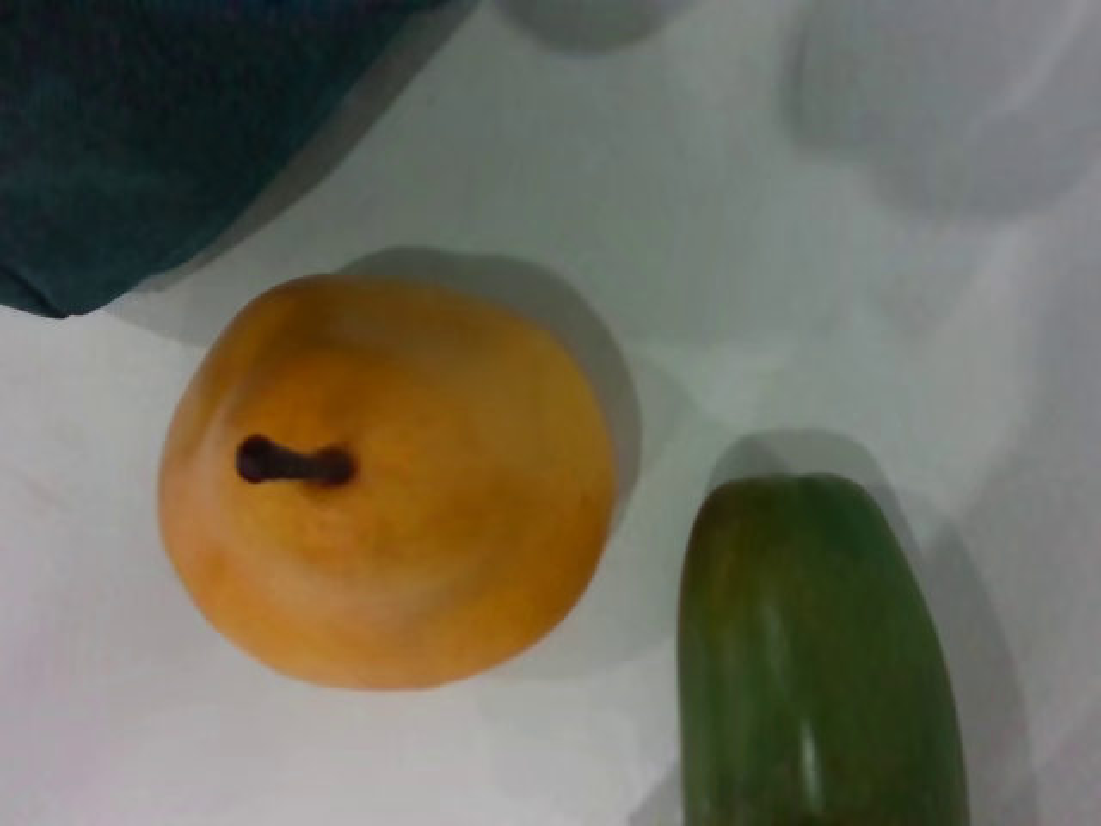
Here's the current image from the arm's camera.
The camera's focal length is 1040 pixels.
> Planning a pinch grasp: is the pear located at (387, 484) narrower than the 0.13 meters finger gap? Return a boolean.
True
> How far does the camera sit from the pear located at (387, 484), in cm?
14.5 centimeters.
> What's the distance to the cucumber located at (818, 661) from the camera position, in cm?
16.4 centimeters.
